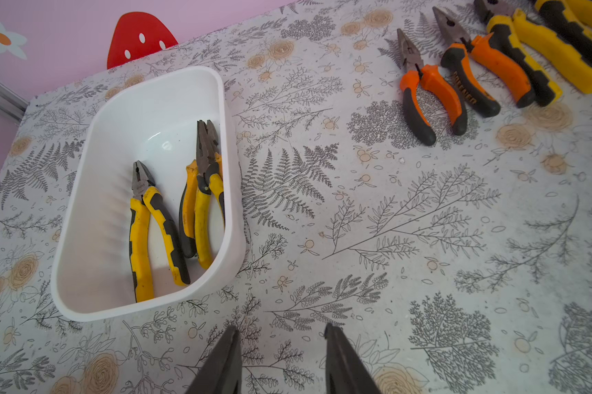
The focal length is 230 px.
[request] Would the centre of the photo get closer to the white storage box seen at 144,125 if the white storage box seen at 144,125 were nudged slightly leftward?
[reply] No.
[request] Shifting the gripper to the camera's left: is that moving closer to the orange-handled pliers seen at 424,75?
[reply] No.
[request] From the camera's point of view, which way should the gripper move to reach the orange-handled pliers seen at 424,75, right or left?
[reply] Right.
